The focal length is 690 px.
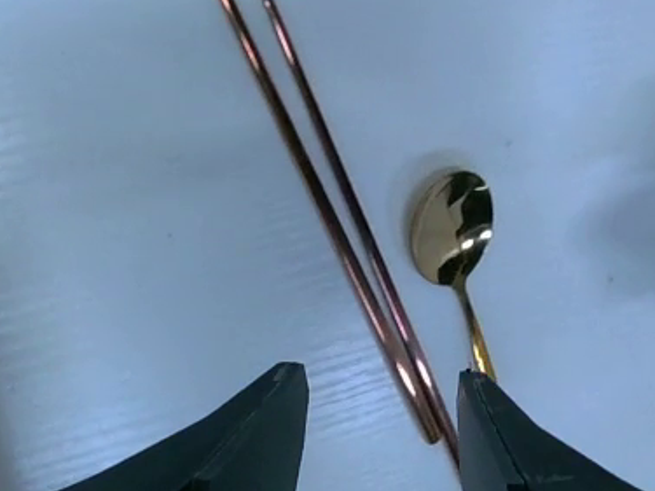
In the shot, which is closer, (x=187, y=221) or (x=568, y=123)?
(x=187, y=221)

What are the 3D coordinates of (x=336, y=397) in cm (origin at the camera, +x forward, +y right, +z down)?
(26.3, 0.4, 5.9)

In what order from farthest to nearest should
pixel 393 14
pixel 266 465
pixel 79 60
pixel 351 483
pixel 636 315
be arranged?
pixel 636 315
pixel 351 483
pixel 393 14
pixel 79 60
pixel 266 465

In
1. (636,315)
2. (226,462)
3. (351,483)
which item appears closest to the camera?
(226,462)

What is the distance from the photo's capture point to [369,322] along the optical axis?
26.3cm

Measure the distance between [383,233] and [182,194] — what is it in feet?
0.244

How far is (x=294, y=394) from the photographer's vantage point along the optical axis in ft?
0.466

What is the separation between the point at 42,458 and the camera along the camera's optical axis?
22.9 centimetres

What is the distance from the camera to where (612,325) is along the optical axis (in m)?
0.310

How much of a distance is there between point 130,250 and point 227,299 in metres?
0.036

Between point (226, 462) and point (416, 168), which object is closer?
point (226, 462)

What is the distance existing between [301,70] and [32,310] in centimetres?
11.6

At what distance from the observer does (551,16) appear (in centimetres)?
27.3

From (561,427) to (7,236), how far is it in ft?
0.792

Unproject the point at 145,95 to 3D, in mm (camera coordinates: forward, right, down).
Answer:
(225, -56, -46)

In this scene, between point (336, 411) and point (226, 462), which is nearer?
point (226, 462)

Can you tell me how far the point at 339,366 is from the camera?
26.2cm

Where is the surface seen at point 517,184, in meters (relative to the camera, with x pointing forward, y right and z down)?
(0.279, 0.079, -0.025)

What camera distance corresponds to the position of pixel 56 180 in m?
0.219

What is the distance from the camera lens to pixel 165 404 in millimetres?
240

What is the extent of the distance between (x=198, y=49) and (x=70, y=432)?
131 millimetres

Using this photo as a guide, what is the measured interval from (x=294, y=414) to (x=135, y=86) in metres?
0.128

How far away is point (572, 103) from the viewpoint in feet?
0.929
